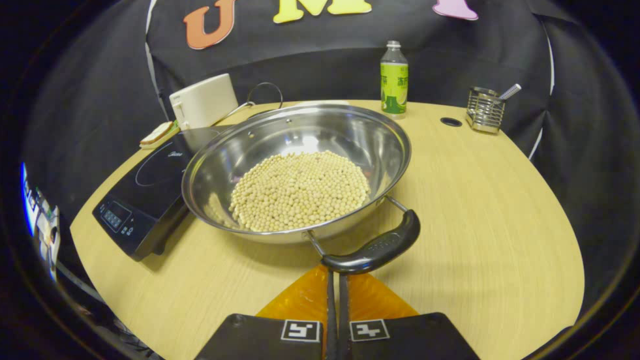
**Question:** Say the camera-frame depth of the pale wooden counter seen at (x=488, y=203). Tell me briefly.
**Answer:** It's roughly 208mm from the lens.

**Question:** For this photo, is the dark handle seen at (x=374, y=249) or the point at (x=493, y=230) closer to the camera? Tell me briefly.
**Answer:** The dark handle seen at (x=374, y=249), it seems.

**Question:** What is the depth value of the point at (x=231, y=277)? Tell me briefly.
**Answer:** It's 181mm away.

